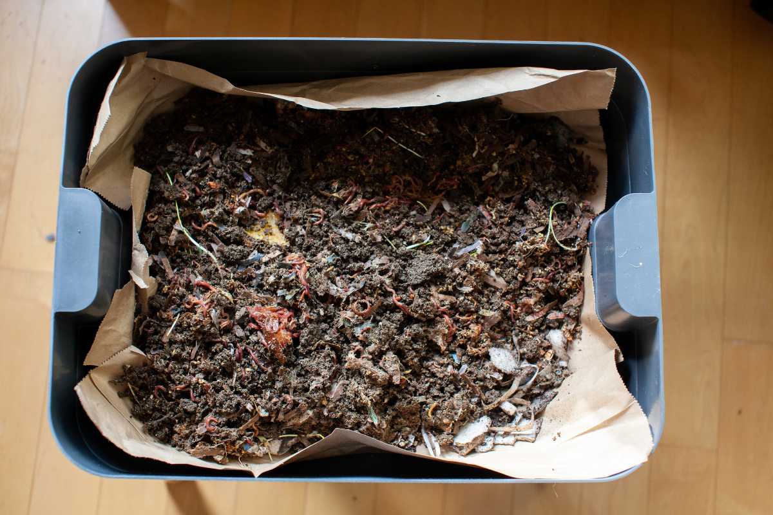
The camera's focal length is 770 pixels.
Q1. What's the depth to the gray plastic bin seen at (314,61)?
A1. 71.9 cm

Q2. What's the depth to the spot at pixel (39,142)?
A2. 82.4 cm

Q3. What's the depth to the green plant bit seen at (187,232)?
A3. 73.5 cm

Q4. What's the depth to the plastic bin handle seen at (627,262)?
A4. 66.9 cm

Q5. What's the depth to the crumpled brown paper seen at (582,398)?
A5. 70.7 cm

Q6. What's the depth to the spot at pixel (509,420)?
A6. 72.9 cm

